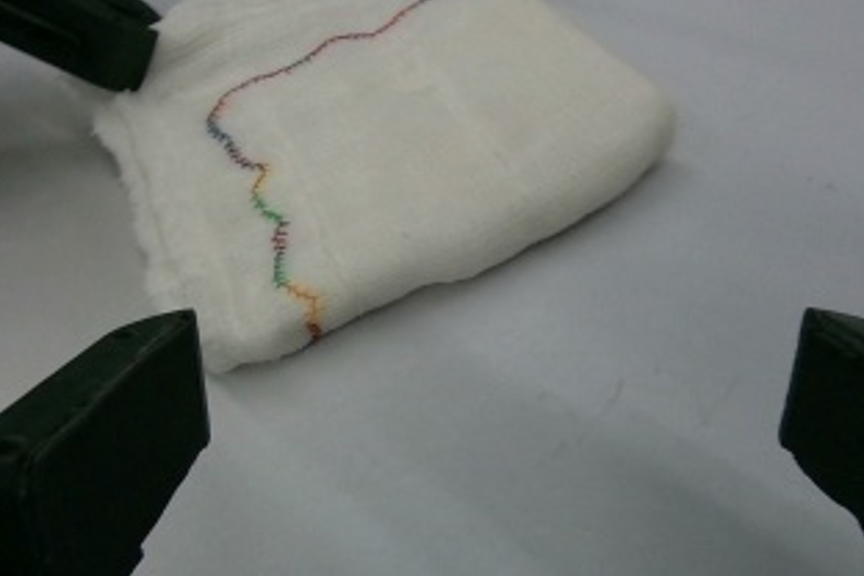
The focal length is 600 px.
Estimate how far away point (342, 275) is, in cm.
14.8
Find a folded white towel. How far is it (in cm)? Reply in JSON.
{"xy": [405, 150], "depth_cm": 16.6}
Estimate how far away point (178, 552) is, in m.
0.132
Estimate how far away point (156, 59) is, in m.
0.200
